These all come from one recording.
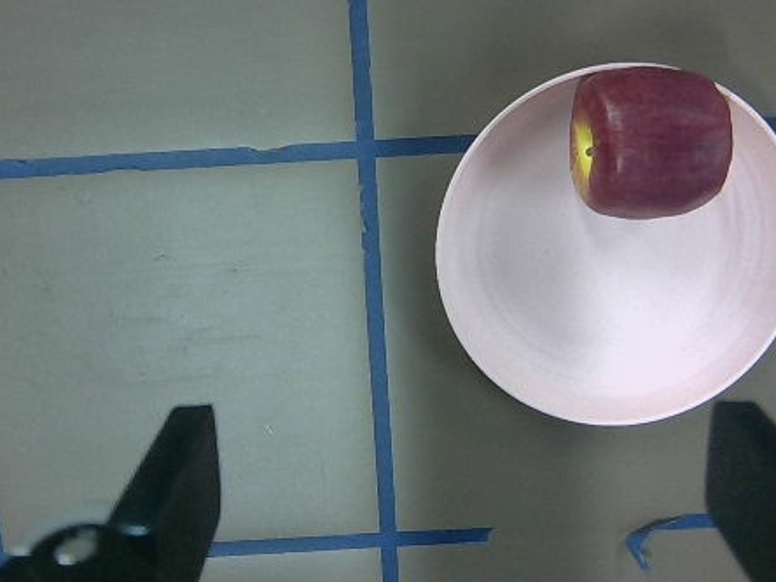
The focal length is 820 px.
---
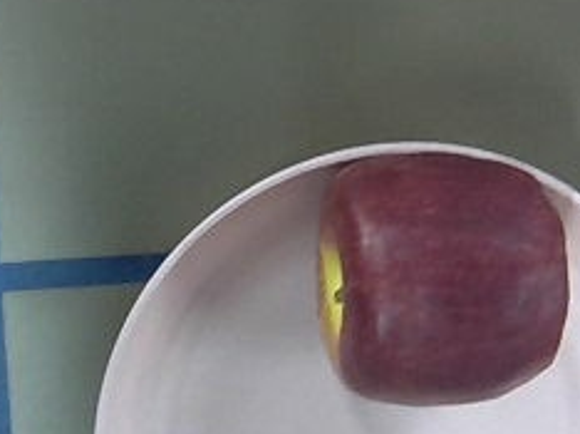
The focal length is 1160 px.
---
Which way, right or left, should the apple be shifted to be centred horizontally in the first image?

left

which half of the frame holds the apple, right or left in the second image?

right

